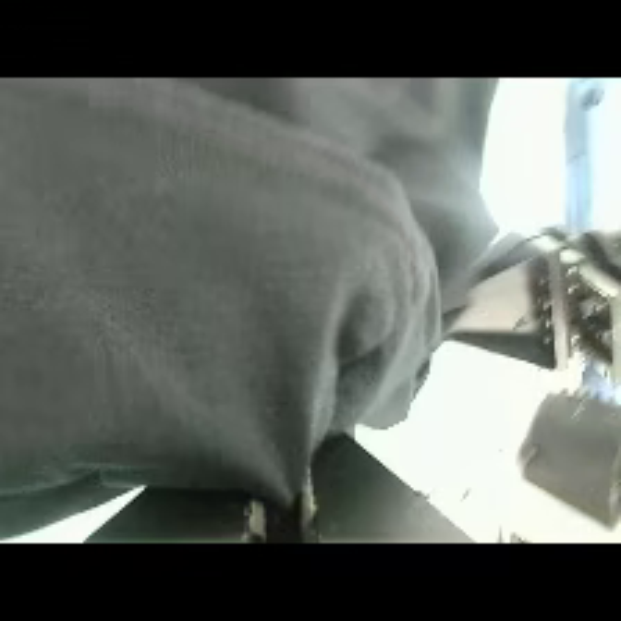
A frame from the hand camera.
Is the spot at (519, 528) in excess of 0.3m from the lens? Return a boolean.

true

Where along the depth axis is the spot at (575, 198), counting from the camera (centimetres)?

60.0cm

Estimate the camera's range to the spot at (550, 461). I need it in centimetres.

53.9cm

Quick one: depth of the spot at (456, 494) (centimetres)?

47.8cm

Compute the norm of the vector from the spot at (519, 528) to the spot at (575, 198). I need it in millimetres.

294mm

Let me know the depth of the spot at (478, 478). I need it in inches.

19.8in

